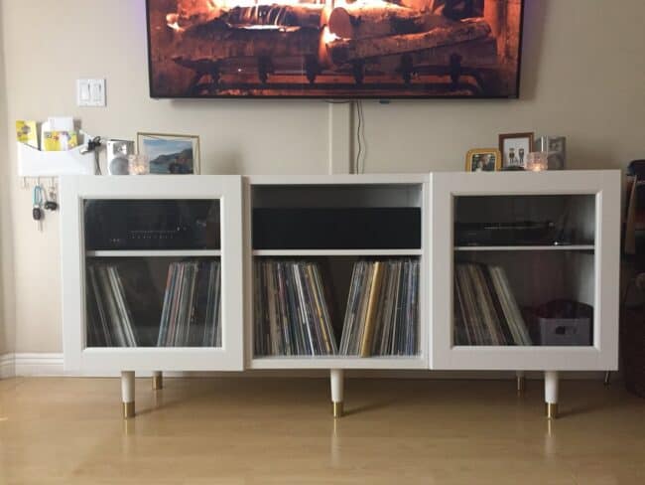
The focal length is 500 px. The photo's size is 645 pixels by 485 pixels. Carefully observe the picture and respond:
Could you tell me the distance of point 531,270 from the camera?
1.52 metres

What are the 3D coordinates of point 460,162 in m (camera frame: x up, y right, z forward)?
(0.29, 0.51, 1.84)

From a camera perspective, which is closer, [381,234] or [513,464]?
[513,464]

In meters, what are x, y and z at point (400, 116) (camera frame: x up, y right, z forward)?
(0.46, 0.29, 1.85)

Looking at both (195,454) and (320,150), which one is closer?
(195,454)

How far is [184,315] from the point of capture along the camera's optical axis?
1532mm

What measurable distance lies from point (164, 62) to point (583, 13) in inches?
59.4

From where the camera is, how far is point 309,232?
1500mm

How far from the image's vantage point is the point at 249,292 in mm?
1492

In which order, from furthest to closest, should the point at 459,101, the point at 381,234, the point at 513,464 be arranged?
the point at 459,101 → the point at 381,234 → the point at 513,464

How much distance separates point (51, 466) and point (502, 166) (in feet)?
5.25

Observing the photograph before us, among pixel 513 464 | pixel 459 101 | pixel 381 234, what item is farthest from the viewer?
pixel 459 101

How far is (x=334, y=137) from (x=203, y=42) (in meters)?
0.56

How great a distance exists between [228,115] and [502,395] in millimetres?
1387

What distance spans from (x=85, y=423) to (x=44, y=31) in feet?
4.58

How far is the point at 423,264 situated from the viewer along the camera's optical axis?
1.49 m

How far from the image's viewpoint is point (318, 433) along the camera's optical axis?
1397 mm

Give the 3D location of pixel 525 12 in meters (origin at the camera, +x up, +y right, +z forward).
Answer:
(0.83, 0.73, 1.81)

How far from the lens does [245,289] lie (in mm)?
1486

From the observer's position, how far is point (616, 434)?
1.39 m

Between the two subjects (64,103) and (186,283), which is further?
(64,103)

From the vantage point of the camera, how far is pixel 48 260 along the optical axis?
1.89 meters

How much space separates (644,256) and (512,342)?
67cm
